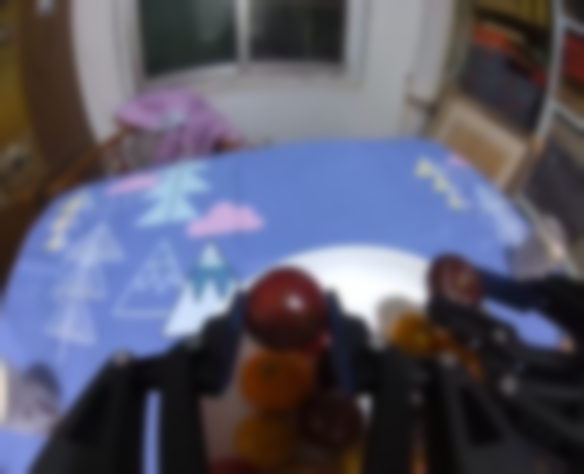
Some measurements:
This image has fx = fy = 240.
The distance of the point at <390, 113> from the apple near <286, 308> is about 142 centimetres.
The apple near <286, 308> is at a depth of 10 centimetres.
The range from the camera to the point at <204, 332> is 8 centimetres.
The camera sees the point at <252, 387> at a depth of 12 centimetres.
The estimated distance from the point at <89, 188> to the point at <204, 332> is 41 centimetres.
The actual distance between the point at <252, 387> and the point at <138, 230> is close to 23 centimetres.
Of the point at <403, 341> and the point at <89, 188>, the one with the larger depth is the point at <89, 188>.
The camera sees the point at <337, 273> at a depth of 20 centimetres.
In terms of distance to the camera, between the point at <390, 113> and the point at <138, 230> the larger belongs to the point at <390, 113>.
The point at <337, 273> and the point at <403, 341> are 8 centimetres apart.
